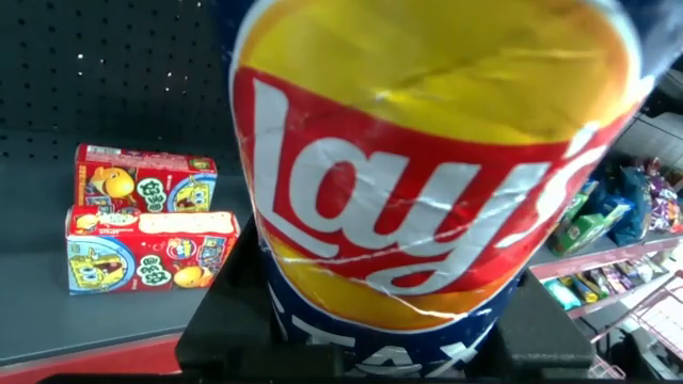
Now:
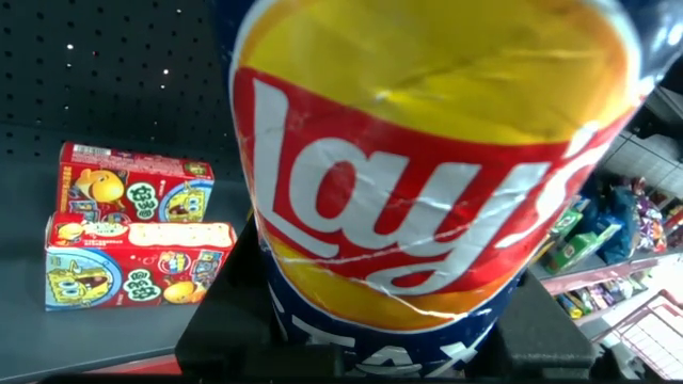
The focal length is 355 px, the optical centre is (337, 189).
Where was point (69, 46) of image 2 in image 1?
[80, 56]
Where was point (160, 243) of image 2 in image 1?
[167, 231]
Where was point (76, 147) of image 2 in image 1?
[89, 148]
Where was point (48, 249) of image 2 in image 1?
[68, 237]
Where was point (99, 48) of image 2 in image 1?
[106, 56]
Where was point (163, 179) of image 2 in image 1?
[170, 174]
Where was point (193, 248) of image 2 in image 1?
[198, 234]
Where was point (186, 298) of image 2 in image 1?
[195, 282]
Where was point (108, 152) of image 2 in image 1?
[118, 151]
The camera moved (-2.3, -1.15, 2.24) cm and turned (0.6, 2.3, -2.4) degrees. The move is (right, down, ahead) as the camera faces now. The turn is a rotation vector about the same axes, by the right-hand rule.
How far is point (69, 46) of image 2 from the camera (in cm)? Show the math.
In image 1: (80, 56)
Lens distortion: small
With the camera's turn undone = (80, 56) rotated by (-0.6, -2.3, 2.4) degrees = (65, 45)
Disparity in x = 65 - 69 = -4 px, too small to triangulate
Depth by eye ~ 38.0 cm
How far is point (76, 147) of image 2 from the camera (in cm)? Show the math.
In image 1: (89, 148)
Lens distortion: small
With the camera's turn undone = (89, 148) rotated by (-0.6, -2.3, 2.4) degrees = (69, 140)
Disparity in x = 69 - 76 = -7 px, too small to triangulate
Depth by eye ~ 35.9 cm
